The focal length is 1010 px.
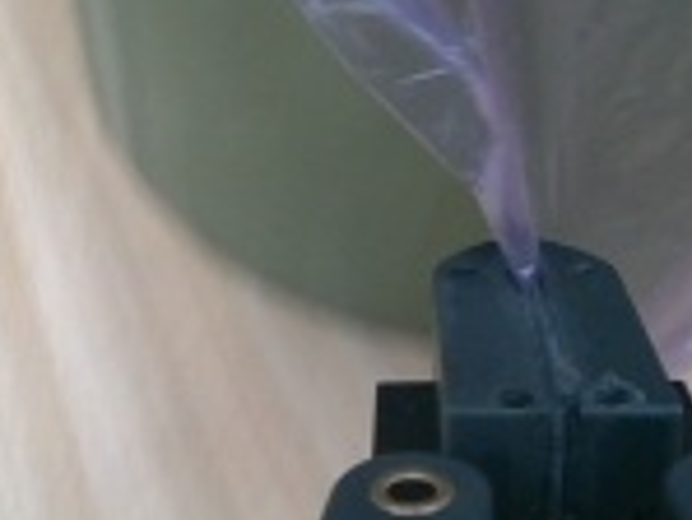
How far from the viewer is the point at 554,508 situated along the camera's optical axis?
78 millimetres

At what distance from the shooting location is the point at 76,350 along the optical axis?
0.596 ft

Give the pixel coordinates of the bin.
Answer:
[239,127]

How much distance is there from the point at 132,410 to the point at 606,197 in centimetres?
8.8

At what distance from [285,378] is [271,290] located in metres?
0.019

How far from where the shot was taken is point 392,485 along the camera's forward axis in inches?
2.81

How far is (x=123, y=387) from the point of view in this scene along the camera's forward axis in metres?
0.179

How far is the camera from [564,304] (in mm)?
95

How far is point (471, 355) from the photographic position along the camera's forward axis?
86mm

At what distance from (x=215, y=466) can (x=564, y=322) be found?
0.096 metres

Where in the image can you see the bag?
[503,188]

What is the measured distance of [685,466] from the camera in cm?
7.1

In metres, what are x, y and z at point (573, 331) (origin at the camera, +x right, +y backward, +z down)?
(0.021, -0.089, 0.006)

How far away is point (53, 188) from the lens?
0.659ft

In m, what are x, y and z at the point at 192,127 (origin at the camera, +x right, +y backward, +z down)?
(-0.027, -0.188, -0.024)

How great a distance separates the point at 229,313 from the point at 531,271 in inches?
3.66
